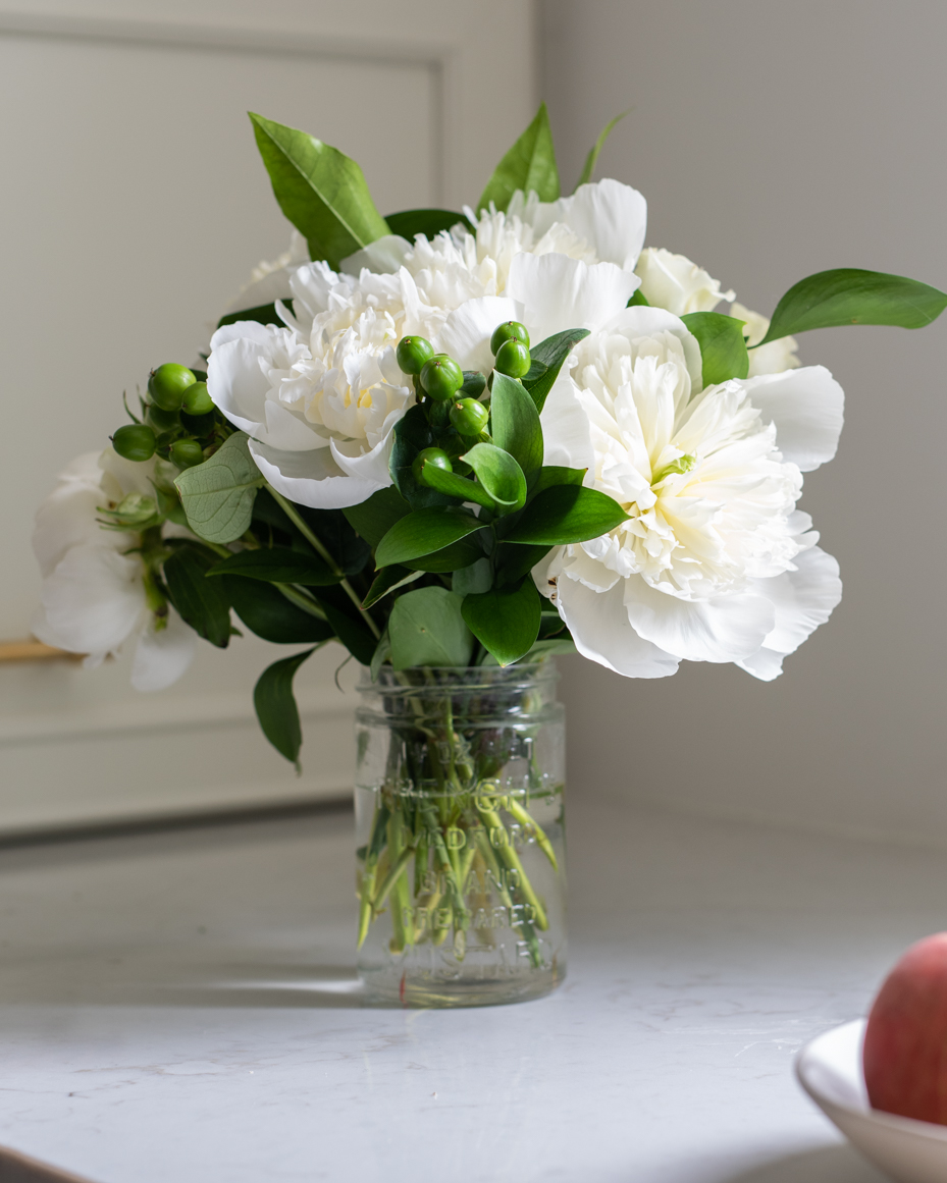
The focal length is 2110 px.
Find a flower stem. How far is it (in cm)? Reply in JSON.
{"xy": [323, 553], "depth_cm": 81.7}
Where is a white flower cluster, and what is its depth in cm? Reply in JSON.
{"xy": [102, 575], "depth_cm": 83.7}
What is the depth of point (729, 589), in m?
0.75
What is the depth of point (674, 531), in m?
0.74
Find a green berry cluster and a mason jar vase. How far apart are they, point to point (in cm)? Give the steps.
Green berry cluster: pixel (458, 393), depth ≈ 74.5 cm
Mason jar vase: pixel (460, 836), depth ≈ 82.2 cm
Gap across the image ≈ 16.5 cm
Depth gap = 82.2 - 74.5 = 7.7 cm
Distance = sqrt(gap across the image^2 + depth gap^2) = sqrt(16.5^2 + 7.7^2) = 18.2 cm
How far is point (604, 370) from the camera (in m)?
0.76
